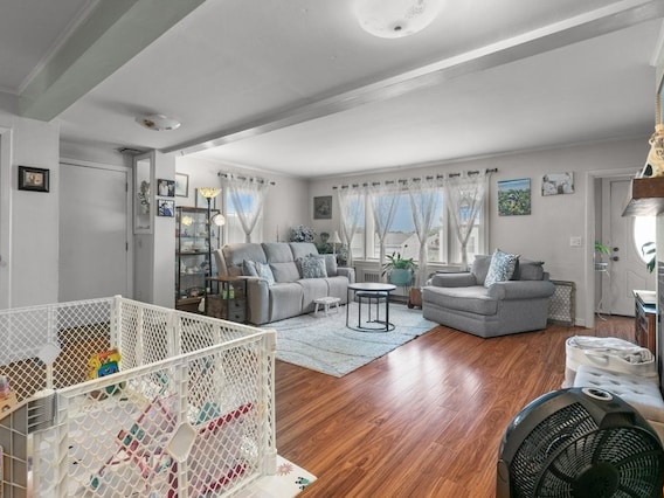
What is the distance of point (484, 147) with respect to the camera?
4.69m

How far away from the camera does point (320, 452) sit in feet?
5.91

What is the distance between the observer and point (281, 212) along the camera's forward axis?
6600 millimetres

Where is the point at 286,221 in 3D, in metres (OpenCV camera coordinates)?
(-0.87, -0.53, 6.73)

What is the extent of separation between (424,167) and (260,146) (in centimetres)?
268

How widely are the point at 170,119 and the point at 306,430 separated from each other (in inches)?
112

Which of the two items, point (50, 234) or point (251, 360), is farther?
point (50, 234)

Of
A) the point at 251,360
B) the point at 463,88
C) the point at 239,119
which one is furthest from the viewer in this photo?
the point at 239,119

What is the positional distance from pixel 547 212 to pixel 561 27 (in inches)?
131

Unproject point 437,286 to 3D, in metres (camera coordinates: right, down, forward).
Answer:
(1.41, 0.51, 4.74)

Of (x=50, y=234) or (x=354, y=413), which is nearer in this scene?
(x=354, y=413)

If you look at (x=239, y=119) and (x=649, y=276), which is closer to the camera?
(x=239, y=119)

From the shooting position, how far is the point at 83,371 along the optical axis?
8.77 ft

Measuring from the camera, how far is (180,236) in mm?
4861

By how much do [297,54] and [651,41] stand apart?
7.09ft

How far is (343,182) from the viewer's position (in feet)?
21.9

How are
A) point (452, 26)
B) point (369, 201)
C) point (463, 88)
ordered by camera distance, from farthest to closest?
point (369, 201) → point (463, 88) → point (452, 26)

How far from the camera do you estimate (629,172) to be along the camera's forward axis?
4.21 metres

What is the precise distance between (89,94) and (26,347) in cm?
224

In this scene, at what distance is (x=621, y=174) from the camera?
4.28 meters

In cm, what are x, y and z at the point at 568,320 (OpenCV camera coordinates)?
(299, 91, 451)

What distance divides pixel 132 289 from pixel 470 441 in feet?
14.5

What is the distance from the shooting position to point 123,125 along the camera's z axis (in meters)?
3.58
